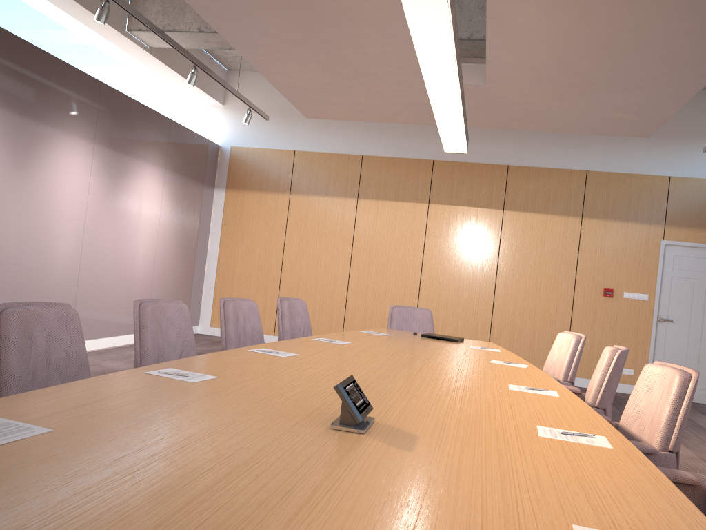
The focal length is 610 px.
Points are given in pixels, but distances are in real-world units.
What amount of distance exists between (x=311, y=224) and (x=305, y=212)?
21cm

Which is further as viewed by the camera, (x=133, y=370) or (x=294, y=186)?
(x=294, y=186)

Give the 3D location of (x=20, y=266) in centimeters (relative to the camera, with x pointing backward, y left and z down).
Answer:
(-591, 322, 1)

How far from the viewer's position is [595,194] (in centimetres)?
861

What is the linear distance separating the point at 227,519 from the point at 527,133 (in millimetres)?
8541

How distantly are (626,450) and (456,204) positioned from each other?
7213mm

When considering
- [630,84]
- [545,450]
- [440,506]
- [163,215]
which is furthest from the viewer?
[163,215]

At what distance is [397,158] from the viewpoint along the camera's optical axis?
363 inches

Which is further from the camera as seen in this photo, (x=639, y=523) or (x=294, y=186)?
(x=294, y=186)

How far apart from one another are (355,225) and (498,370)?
592cm

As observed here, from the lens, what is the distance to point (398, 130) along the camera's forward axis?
30.3ft

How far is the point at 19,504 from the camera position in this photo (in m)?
1.08

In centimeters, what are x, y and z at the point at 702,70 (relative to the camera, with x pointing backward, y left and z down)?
(-477, -273, -151)

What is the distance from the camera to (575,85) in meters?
5.41

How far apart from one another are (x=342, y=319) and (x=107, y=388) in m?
7.31

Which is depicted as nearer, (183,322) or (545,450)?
(545,450)

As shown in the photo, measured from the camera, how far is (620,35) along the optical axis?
431 centimetres

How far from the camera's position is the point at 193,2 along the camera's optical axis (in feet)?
14.9

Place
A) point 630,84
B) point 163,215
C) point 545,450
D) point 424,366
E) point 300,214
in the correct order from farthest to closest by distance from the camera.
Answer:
1. point 300,214
2. point 163,215
3. point 630,84
4. point 424,366
5. point 545,450

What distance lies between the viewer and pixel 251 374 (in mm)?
2588

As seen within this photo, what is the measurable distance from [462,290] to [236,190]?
3876mm

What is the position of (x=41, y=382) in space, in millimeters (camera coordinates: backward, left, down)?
(-2464, 1254, 474)

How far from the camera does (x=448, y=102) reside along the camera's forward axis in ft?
13.1
